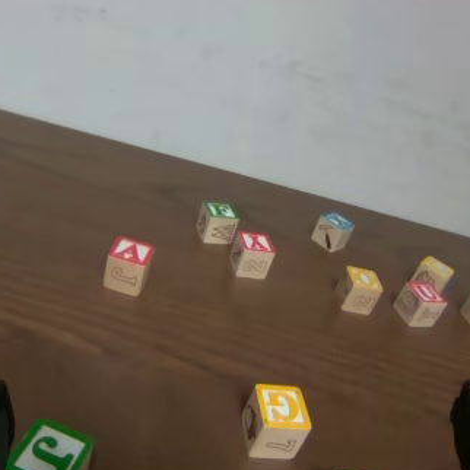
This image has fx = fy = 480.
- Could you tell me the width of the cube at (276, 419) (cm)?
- 4.1 centimetres.
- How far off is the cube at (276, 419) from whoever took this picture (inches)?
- 10.7 inches.
